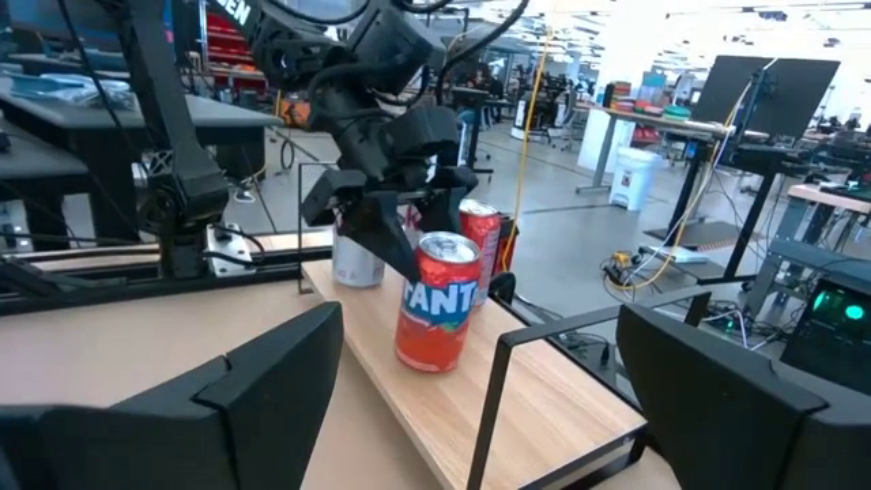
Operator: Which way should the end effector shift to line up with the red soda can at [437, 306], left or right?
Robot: left
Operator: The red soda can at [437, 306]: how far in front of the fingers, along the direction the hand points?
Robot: 24.6 cm
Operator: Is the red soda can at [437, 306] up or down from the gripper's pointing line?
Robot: down
